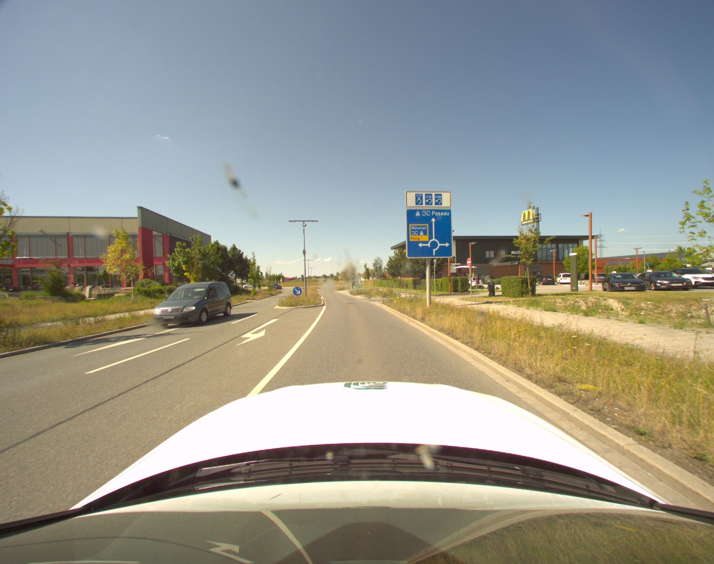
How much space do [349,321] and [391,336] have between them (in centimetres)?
327

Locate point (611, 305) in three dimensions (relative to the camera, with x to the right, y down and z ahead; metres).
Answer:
(12.65, 1.28, 13.54)

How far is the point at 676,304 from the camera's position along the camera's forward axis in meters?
12.9

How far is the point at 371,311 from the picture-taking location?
14162 mm

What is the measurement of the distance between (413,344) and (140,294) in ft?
111

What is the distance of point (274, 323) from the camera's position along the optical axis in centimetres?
1025

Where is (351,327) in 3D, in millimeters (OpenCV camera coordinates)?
(-350, 1585, 9121)

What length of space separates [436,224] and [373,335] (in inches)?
340

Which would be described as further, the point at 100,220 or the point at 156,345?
the point at 100,220

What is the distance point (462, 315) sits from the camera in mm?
8909

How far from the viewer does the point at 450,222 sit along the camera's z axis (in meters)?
14.2

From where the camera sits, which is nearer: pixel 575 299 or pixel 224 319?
pixel 224 319

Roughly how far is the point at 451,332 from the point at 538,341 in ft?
7.07

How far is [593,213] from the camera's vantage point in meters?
20.4

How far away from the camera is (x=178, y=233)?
147 feet

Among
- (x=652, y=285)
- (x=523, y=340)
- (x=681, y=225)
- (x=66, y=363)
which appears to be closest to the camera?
(x=523, y=340)

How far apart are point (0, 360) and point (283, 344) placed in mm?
6679

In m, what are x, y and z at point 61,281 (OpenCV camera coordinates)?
(-27.23, 0.07, 24.21)

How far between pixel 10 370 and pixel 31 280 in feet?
170

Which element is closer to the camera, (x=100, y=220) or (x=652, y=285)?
(x=652, y=285)

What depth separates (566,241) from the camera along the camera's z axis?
56483 mm

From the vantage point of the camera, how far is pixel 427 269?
33649mm

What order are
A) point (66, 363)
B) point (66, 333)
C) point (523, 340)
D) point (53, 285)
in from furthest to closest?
1. point (53, 285)
2. point (66, 333)
3. point (66, 363)
4. point (523, 340)
